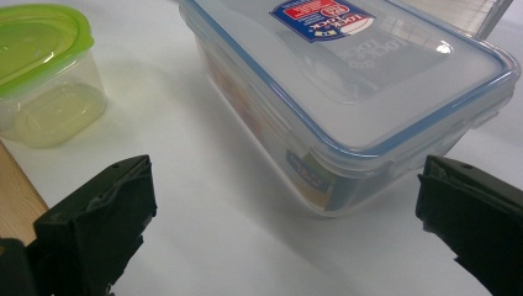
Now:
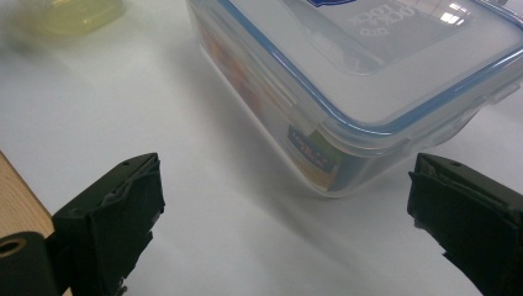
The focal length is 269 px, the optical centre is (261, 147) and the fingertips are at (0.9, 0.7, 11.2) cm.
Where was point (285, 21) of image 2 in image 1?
[283, 56]
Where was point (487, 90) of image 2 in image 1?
[466, 116]
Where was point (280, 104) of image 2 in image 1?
[277, 130]
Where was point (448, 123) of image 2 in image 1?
[429, 146]
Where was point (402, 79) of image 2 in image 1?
[387, 107]
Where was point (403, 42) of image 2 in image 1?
[388, 74]
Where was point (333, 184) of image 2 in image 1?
[329, 204]
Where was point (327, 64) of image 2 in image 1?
[319, 95]
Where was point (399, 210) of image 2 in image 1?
[394, 228]
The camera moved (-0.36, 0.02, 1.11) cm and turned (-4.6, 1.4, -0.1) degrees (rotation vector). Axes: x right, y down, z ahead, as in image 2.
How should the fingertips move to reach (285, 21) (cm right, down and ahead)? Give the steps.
In image 1: (283, 56)
Lens distortion: small, but the parallax is too slight for a reliable depth
Estimated depth ≈ 12.4 cm
Right of the camera = (x - centre x) * depth / focal length = (285 - 261) * 12.4 / 269 = 1.1 cm
Down from the camera = (y - centre y) * depth / focal length = (21 - 147) * 12.4 / 269 = -5.8 cm
Offset = (right, down, depth) - fingertips = (1.1, -5.8, 12.4) - (0.9, 0.7, 11.2) = (0.2, -6.5, 1.2) cm
Is that point where the fingertips would close? no
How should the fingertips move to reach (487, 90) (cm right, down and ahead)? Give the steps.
In image 1: (466, 116)
Lens distortion: small
With the camera's turn undone = (466, 116) rotated by (4.6, -1.4, 0.1) degrees = (458, 95)
Disparity in x = 458 - 487 = -29 px
Pixels from centre = 458 - 261 = 197 px
Depth = (focal length * move right - pixels from centre * move ahead) / disparity = (269 * (-0.36) - 197 * 1.11) / (-29) = (-96.84 - 218.67) / (-29) = -315.51 / (-29) = 10.9 cm
Right of the camera = (x - centre x) * depth / focal length = (487 - 261) * 10.9 / 269 = 9.2 cm
Down from the camera = (y - centre y) * depth / focal length = (90 - 147) * 10.9 / 269 = -2.3 cm
Offset = (right, down, depth) - fingertips = (9.2, -2.3, 10.9) - (0.9, 0.7, 11.2) = (8.3, -3.0, -0.3) cm
Is that point where the fingertips would close? no
